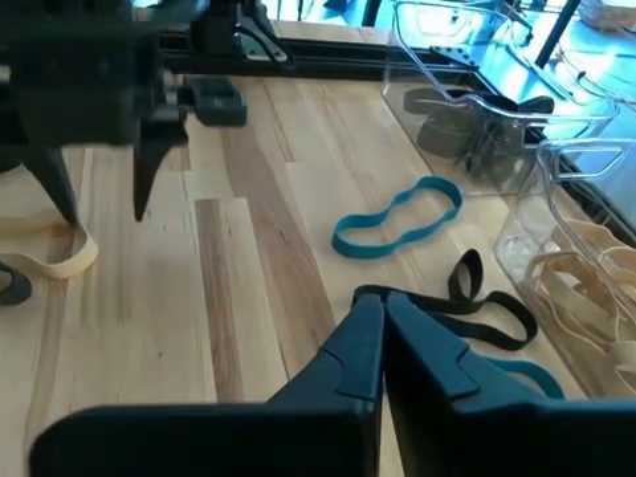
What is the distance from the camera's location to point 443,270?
0.36m

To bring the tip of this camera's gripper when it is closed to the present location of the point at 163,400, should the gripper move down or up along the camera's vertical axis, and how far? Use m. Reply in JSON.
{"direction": "down", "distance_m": 0.077}

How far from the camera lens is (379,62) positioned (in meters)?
0.59

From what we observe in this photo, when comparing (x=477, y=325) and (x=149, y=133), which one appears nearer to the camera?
(x=149, y=133)

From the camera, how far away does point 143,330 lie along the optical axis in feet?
0.94

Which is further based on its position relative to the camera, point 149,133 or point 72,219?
point 72,219

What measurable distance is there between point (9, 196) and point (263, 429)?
392 mm

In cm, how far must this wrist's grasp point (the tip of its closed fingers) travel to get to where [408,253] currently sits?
26.8

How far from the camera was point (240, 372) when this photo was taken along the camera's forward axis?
27.5 cm

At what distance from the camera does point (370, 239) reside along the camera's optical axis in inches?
14.76

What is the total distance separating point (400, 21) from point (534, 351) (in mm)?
455

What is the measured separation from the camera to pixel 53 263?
31.1 centimetres

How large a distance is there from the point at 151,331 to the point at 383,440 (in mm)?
162

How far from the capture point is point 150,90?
222mm

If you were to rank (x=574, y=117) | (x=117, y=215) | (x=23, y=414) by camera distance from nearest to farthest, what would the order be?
(x=23, y=414)
(x=117, y=215)
(x=574, y=117)

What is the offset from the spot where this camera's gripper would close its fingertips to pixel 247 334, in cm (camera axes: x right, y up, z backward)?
(-6.5, -4.7, -18.6)

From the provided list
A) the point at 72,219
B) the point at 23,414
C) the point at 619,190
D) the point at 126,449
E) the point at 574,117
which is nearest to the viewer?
the point at 126,449

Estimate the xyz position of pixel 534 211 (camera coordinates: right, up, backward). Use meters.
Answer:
(0.195, 0.024, -0.373)

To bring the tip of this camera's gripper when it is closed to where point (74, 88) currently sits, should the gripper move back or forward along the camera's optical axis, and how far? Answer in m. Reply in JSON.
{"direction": "forward", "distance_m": 0.091}

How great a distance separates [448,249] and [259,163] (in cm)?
19.7

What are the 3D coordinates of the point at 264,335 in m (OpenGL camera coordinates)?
(-0.036, -0.066, -0.295)

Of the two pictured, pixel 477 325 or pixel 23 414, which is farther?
pixel 477 325

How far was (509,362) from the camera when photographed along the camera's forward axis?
11.81 inches

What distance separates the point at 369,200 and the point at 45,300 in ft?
0.88

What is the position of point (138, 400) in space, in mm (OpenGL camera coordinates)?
(-103, -94, -255)

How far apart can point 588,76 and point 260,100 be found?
3.51 m

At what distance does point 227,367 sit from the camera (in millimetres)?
276
